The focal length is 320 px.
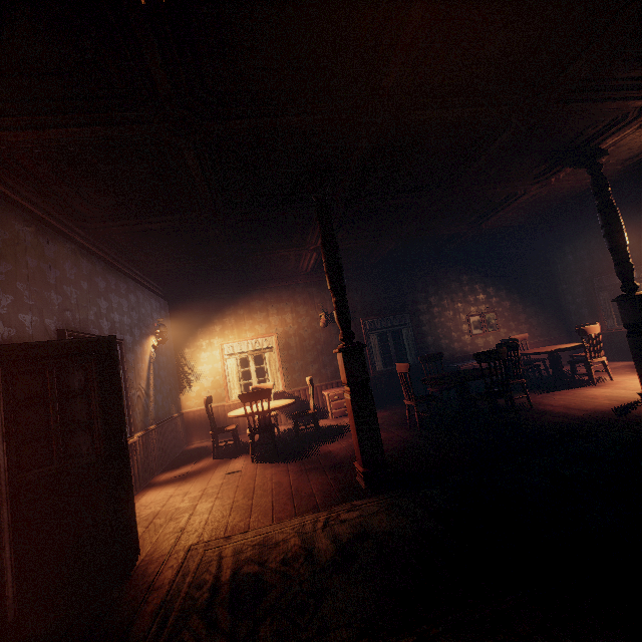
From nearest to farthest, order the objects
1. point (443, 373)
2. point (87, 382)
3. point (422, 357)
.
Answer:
point (443, 373)
point (422, 357)
point (87, 382)

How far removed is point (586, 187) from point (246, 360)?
1636cm

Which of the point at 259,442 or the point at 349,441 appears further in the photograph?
the point at 259,442

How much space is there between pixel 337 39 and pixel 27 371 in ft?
13.7

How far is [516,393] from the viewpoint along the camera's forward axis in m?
7.16

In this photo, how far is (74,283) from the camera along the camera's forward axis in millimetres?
4348

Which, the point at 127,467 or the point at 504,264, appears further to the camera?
the point at 504,264

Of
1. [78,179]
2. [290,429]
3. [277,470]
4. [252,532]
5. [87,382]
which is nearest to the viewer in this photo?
[252,532]

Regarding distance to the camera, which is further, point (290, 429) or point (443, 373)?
point (290, 429)

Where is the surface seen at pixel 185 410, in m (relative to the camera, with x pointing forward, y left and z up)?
(8.24, 3.49, -2.31)

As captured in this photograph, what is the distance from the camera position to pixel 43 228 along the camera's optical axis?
153 inches

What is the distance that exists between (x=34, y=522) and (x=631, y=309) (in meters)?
7.62

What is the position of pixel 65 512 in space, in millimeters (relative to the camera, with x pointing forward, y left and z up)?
(2893, 2301, -1722)

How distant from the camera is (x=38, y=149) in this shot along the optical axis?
3.00 metres

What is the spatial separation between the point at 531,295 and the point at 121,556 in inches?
459

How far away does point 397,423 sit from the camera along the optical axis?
21.1ft

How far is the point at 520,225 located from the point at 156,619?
969 centimetres

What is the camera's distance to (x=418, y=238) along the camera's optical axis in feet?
25.3

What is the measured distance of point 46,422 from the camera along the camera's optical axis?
134 inches

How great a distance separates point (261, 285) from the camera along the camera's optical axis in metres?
8.94

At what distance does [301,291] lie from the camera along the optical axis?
9148 mm

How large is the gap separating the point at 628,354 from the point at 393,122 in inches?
376

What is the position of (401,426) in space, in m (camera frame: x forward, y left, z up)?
(6.14, -1.55, -2.03)
